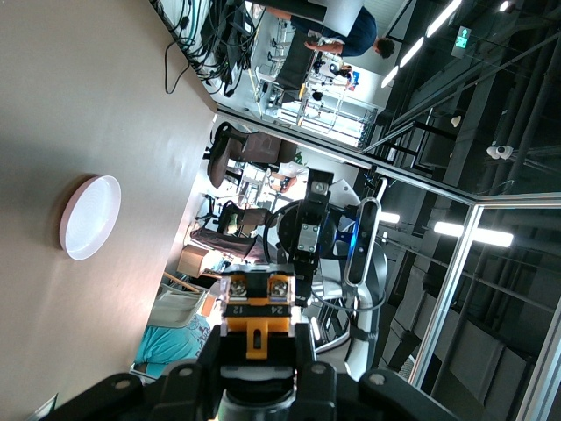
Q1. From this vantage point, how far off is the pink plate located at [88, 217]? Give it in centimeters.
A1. about 68.5 cm

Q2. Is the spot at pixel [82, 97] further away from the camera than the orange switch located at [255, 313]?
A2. yes

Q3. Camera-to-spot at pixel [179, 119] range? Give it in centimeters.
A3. about 100.1 cm

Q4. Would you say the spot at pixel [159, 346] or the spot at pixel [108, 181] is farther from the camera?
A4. the spot at pixel [159, 346]

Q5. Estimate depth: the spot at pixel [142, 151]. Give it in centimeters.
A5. about 83.1 cm

